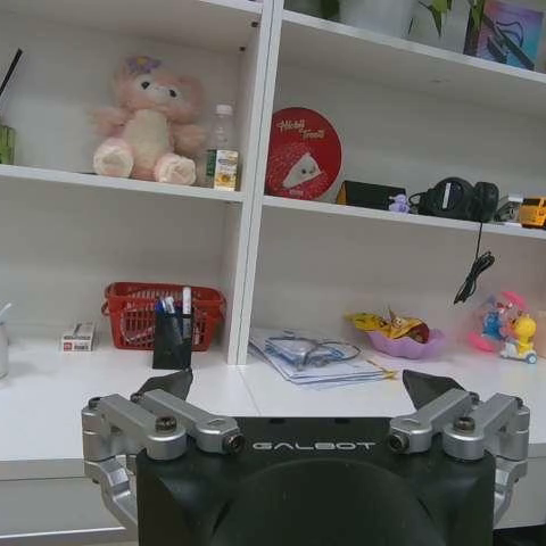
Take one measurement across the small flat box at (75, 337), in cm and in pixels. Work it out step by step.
Physical span ≈ 6.2 cm
Edge pixels: (61, 337), (94, 337)
Span in the image = 94 - 61 = 33 px
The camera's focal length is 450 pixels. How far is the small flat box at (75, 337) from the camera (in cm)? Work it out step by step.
Distance = focal length · physical span / span in the image = 450 · 6.2 / 33 = 84.5 cm
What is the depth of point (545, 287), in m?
1.341
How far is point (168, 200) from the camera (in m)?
1.020
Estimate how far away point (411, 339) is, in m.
1.036
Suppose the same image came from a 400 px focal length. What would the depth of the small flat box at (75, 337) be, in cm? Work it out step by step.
Distance = focal length · physical span / span in the image = 400 · 6.2 / 33 = 75.2 cm
